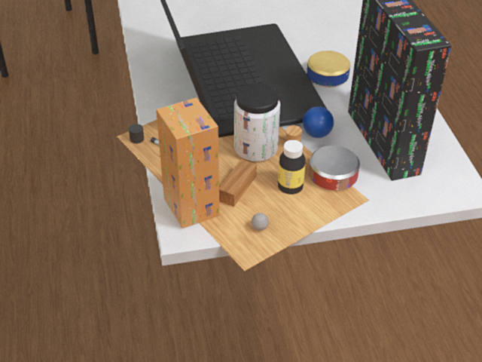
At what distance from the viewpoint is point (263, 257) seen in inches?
46.39

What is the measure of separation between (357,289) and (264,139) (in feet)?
3.644

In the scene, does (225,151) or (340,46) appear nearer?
(225,151)

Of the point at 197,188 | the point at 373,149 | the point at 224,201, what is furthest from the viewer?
the point at 373,149

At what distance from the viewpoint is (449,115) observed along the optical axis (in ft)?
9.529

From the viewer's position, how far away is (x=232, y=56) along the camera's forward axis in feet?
5.091

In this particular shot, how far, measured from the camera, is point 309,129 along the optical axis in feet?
4.460

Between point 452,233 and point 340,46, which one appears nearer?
point 340,46

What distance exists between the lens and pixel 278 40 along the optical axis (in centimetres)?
159.7

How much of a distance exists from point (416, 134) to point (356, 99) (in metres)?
0.178

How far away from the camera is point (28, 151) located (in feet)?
8.975

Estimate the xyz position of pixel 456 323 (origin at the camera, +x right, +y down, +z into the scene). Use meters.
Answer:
(0.622, 0.411, 2.203)

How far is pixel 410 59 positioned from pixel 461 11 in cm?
248.5

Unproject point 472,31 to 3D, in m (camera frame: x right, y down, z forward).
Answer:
(1.014, -0.654, 3.332)

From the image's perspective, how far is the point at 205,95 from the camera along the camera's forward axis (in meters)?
1.457

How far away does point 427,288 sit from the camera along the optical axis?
2295mm

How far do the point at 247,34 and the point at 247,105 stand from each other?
15.75 inches

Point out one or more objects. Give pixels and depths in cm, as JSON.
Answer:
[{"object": "block", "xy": [237, 182], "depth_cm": 125.6}, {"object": "ball", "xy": [260, 222], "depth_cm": 119.9}]
